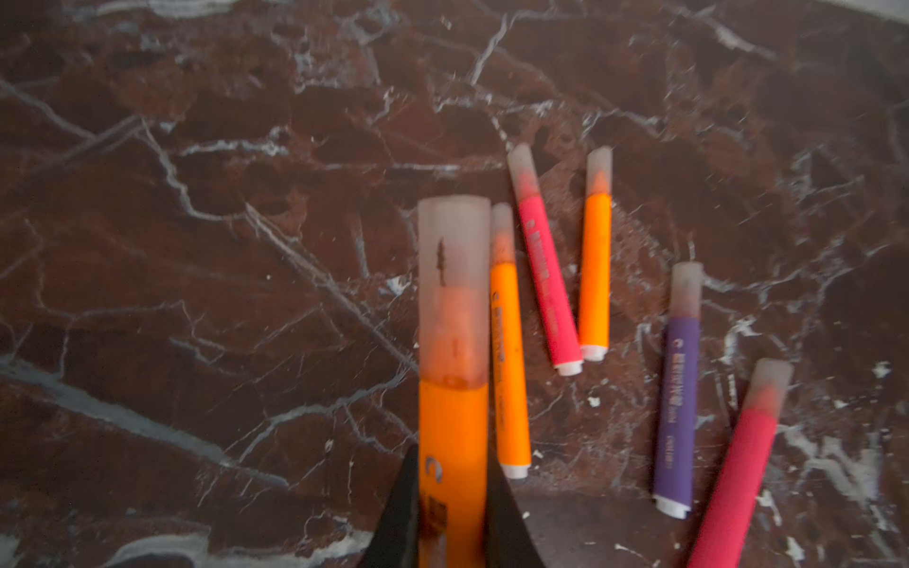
For an observer opposite the camera and looking at it, does the purple pen near (683,330) appear to the right of the orange marker pen near (452,223)? No.
For a time-of-flight sensor at the lens, would the orange marker pen near (452,223) or the pink pen near (535,221) return its echo earlier? Answer the pink pen near (535,221) or the orange marker pen near (452,223). The orange marker pen.
To make 'the pink pen near (535,221) is ___ the camera than the orange marker pen near (452,223)' true, which would you put in the blank, farther from or closer to? Farther from.
Using pixel coordinates with the origin at the top-left corner, does the orange marker pen near (452,223) have a smaller x value than the purple pen near (683,330)? Yes.
